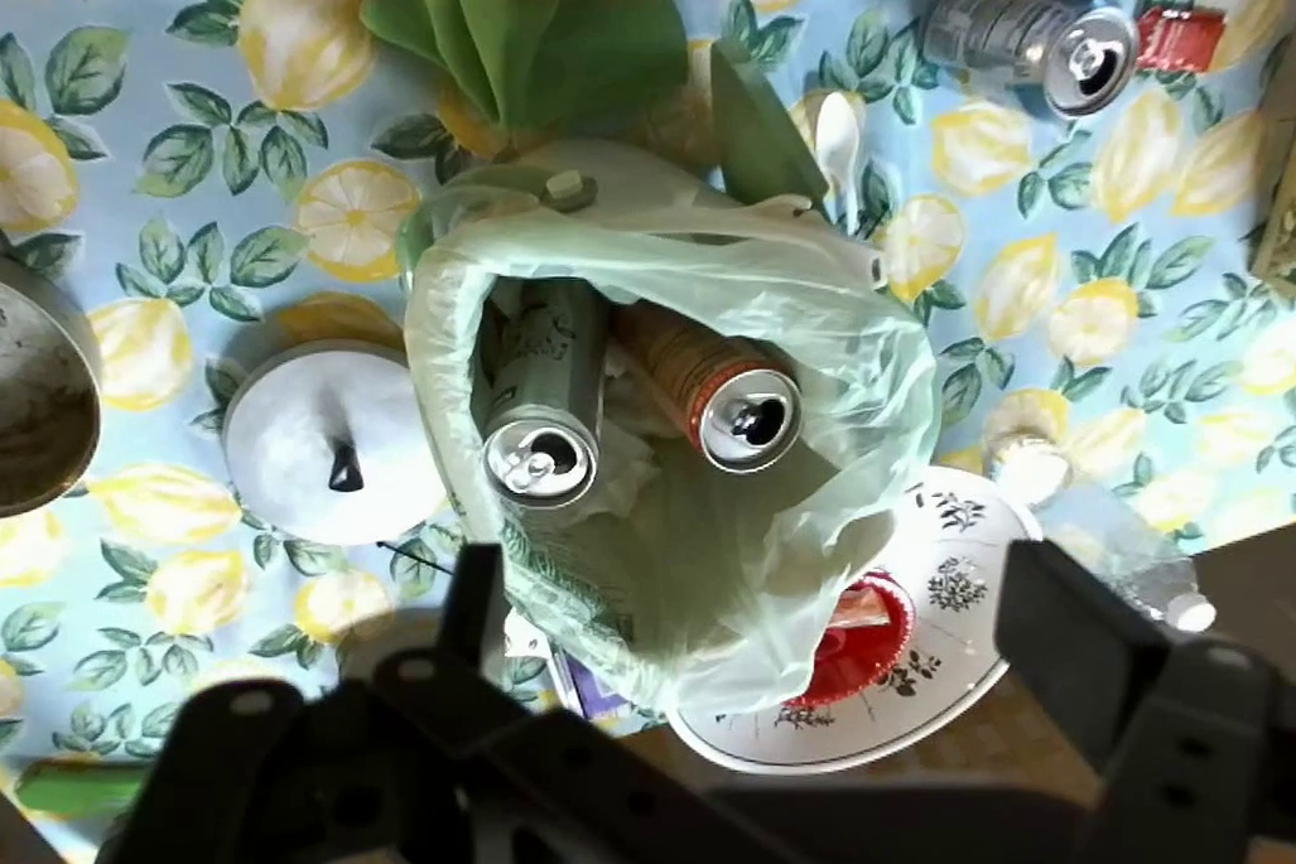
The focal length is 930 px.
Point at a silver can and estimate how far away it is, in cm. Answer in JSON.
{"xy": [1046, 52], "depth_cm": 47.8}
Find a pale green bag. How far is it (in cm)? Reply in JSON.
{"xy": [682, 590], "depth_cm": 53.2}
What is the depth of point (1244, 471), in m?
0.844
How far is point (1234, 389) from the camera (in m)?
0.787
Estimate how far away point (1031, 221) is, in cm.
65.7
